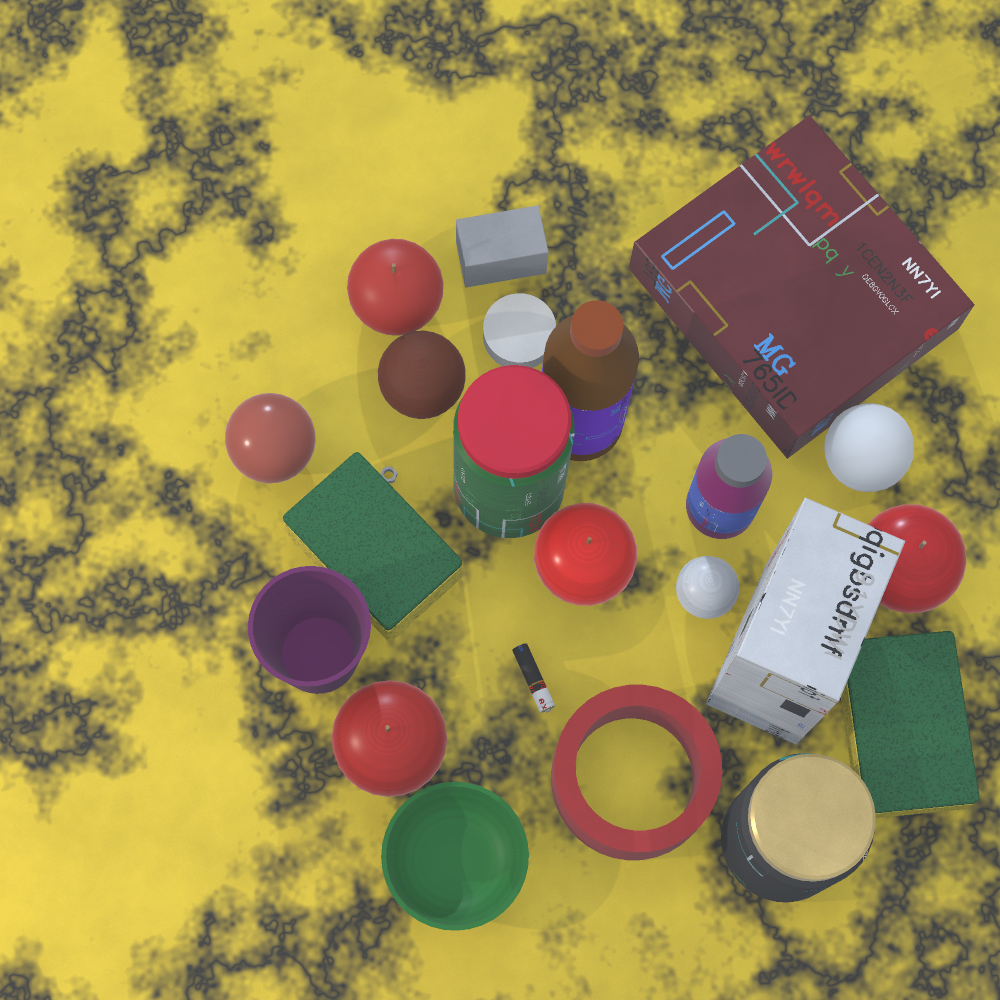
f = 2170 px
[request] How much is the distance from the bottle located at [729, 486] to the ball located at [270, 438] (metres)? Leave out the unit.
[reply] 0.29
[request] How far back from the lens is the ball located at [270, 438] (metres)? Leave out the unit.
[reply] 1.36
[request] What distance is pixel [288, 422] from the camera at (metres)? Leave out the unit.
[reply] 1.36
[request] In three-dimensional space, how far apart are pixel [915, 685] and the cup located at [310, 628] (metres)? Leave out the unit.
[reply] 0.38
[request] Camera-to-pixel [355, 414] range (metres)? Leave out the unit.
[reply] 1.42
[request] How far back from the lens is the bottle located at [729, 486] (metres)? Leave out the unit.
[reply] 1.32
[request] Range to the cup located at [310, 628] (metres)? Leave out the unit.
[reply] 1.38
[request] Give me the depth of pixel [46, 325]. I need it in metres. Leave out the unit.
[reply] 1.43
